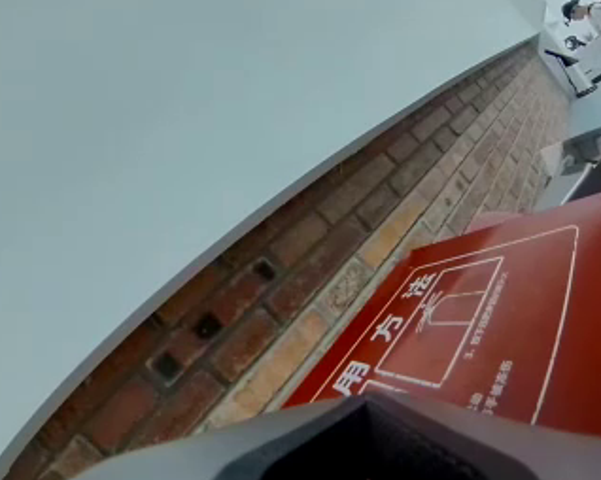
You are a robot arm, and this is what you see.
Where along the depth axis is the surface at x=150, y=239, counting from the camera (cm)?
27.9 cm
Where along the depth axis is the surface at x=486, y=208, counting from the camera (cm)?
69.7 cm
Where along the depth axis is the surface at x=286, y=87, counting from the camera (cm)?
39.3 cm
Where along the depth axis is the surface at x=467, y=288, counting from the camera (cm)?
13.7 cm
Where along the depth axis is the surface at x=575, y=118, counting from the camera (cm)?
135.8 cm
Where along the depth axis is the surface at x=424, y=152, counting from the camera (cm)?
66.5 cm
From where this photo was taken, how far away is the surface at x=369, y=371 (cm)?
14.6 cm
